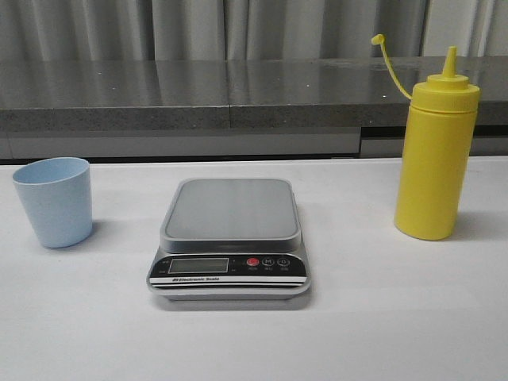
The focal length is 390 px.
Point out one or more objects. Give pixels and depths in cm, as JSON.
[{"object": "yellow squeeze bottle", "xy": [438, 135], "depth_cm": 38.9}, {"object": "grey stone counter ledge", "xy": [296, 93], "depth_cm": 129.1}, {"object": "grey curtain", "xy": [32, 31], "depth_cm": 125.7}, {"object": "silver digital kitchen scale", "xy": [221, 239], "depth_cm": 37.8}]
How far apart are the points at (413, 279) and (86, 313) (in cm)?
29.8
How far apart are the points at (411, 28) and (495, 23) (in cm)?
23.8
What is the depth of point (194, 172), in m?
0.622
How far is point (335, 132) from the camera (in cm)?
65.8
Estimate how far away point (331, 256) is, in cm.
40.8
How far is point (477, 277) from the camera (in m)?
0.373
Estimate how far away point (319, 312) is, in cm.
33.4
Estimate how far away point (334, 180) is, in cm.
58.5
